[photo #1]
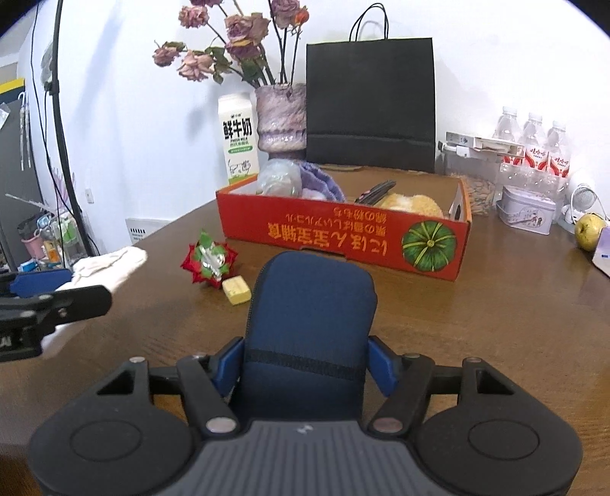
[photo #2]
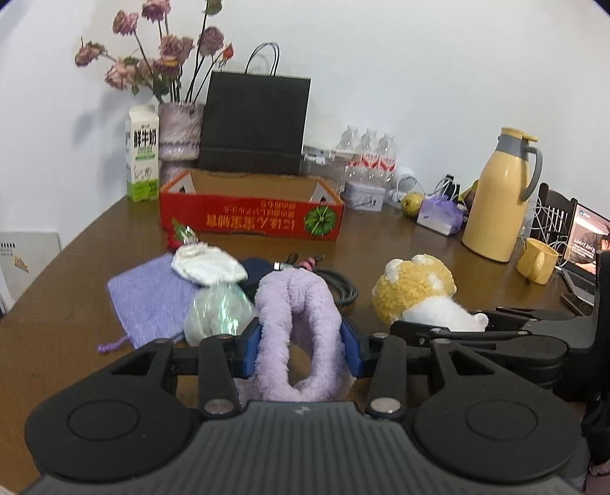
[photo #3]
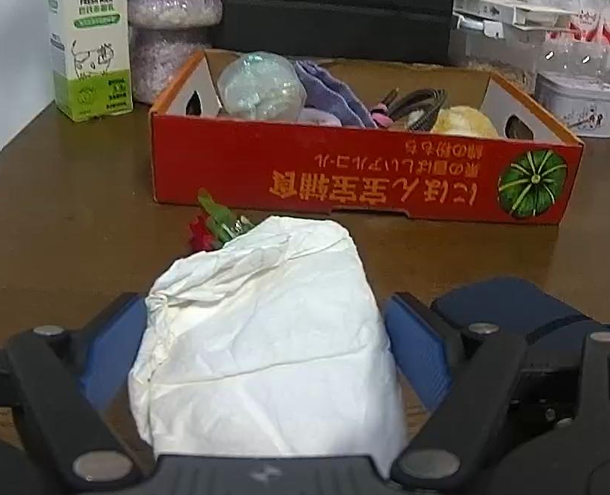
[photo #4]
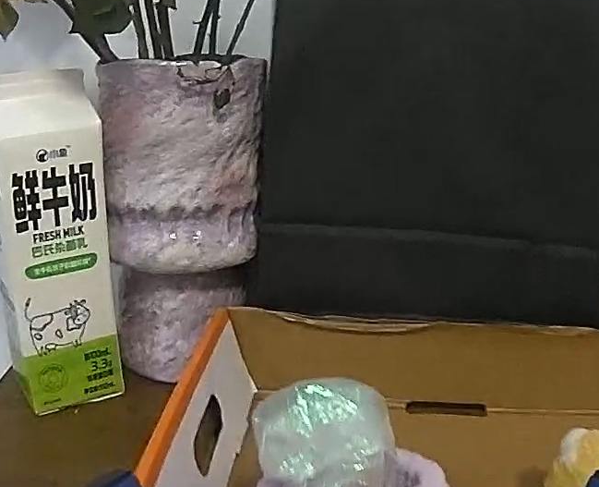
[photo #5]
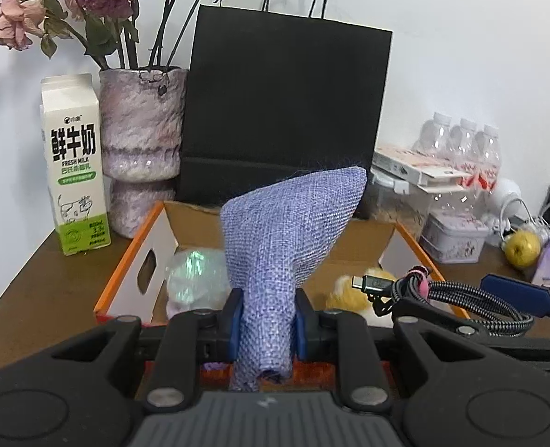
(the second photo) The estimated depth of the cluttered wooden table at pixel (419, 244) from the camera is 57 centimeters.
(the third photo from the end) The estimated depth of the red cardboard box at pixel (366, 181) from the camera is 40 centimeters.
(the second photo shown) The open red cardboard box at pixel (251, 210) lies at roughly 47 centimeters from the camera.
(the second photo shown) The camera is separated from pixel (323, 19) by 61 centimeters.
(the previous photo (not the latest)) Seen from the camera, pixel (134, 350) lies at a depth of 51 centimeters.
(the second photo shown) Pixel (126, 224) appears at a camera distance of 47 centimeters.
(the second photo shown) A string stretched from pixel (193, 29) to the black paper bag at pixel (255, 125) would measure 38 centimeters.
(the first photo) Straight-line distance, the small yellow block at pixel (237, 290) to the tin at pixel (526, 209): 49 centimeters.
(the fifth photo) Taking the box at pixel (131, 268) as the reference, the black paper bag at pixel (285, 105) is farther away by 11 centimeters.
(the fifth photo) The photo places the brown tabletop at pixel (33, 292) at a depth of 33 centimeters.
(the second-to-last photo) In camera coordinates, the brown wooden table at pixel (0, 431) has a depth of 44 centimeters.
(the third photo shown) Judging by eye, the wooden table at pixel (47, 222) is 37 centimeters from the camera.
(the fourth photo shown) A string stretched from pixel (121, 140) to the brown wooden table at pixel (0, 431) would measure 22 centimeters.
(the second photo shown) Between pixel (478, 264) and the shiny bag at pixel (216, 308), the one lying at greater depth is pixel (478, 264).
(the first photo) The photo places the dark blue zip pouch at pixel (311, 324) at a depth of 13 centimeters.
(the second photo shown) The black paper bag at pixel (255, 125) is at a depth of 63 centimeters.
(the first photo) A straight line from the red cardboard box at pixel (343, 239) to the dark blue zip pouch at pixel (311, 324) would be 20 centimeters long.
